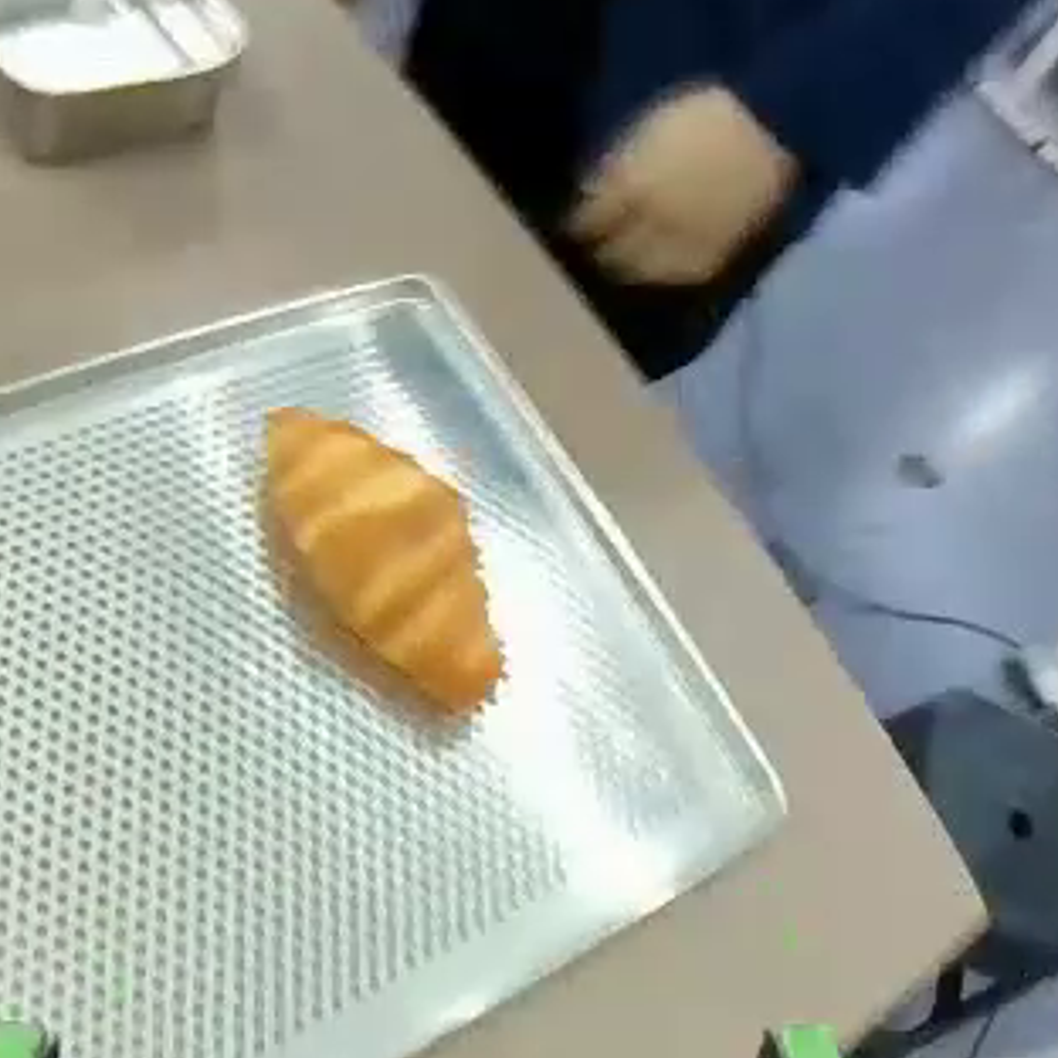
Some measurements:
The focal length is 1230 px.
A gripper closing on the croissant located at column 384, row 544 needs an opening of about 6.5 cm.
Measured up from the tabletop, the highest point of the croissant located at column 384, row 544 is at 5.3 cm.
